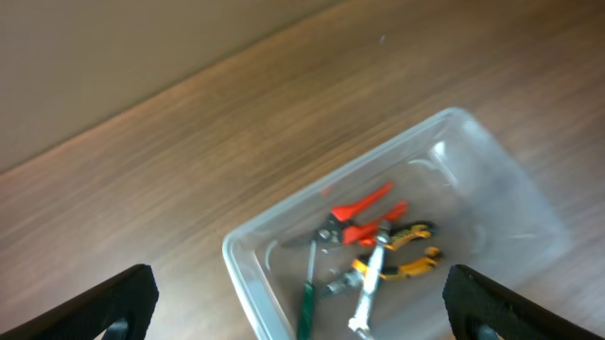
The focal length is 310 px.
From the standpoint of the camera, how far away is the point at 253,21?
479 mm

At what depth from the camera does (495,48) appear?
0.486 metres

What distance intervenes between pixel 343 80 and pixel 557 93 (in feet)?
1.053

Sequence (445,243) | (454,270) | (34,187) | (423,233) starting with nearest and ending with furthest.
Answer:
(454,270)
(423,233)
(445,243)
(34,187)

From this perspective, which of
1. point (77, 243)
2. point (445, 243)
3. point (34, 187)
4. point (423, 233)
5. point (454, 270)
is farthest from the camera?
point (34, 187)

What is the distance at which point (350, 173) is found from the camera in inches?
14.17

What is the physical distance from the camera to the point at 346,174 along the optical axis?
349 millimetres

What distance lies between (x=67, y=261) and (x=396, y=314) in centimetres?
45.0

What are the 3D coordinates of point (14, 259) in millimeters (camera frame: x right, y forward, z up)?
(-407, 429, -124)

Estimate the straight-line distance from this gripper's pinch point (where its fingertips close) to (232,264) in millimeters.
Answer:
240

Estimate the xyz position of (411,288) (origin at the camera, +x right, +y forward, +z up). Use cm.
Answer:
(13.7, 38.7, -14.9)

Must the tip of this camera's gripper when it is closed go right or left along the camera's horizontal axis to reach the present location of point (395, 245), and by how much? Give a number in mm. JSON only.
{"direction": "right", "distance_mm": 112}

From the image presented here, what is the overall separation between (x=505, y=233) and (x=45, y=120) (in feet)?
2.152

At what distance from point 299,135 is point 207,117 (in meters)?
0.147

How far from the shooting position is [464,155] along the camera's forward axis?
38.7 cm

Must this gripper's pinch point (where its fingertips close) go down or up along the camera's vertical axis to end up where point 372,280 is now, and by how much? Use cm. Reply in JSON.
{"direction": "down", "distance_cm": 9.8}

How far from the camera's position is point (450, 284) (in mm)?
93

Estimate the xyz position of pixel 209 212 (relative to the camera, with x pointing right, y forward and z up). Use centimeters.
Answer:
(-13.2, 43.2, -5.9)

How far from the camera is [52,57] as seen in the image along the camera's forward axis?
368 mm

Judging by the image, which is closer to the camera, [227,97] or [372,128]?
[372,128]

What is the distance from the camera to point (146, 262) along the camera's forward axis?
0.417 meters

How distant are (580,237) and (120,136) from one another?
66.7 centimetres

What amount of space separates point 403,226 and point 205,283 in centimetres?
27.3

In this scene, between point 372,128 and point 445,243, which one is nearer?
point 445,243

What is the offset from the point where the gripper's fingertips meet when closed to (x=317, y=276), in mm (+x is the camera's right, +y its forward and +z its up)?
(19, 301, -102)

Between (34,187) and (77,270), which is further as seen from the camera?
(34,187)

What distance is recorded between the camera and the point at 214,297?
0.398 m
